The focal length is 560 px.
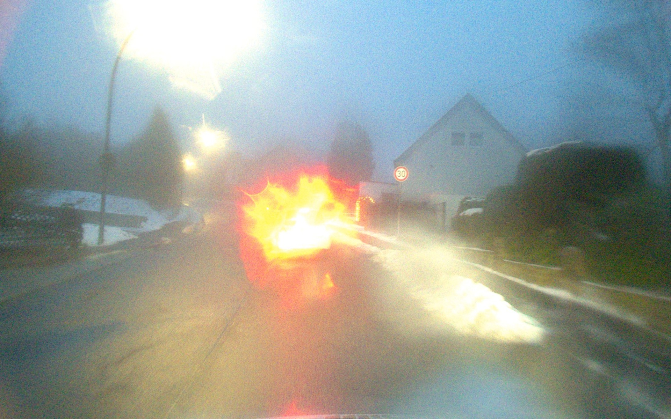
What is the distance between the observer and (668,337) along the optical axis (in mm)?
6660

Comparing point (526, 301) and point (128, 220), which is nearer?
point (526, 301)

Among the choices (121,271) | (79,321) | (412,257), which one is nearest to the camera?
(79,321)

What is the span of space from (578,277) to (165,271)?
8.89m

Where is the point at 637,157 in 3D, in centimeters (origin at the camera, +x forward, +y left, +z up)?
(958, -504, 78)

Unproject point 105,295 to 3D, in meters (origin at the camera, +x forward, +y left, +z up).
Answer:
(9.45, 3.94, -1.43)

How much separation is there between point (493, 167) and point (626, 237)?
31.9 meters

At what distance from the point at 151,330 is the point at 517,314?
14.6ft

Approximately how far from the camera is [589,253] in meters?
8.80

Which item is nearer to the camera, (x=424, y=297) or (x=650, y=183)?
(x=650, y=183)

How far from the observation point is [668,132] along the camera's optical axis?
30045mm

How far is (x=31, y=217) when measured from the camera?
1780cm

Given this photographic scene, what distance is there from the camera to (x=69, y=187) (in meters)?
17.1

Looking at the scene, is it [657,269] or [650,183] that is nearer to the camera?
[657,269]

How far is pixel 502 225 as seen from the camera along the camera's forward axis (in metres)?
12.6

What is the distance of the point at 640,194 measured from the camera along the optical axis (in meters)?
7.71

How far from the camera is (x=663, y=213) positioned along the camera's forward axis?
7026 millimetres

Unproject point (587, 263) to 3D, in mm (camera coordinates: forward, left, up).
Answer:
(8918, -3898, -868)

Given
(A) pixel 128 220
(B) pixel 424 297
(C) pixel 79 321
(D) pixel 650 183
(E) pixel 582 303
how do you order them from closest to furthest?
(C) pixel 79 321 → (D) pixel 650 183 → (E) pixel 582 303 → (B) pixel 424 297 → (A) pixel 128 220

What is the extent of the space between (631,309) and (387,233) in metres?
18.5

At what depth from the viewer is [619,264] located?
792cm

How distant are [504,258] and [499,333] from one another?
19.8 feet

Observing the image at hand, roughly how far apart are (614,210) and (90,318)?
7355 millimetres
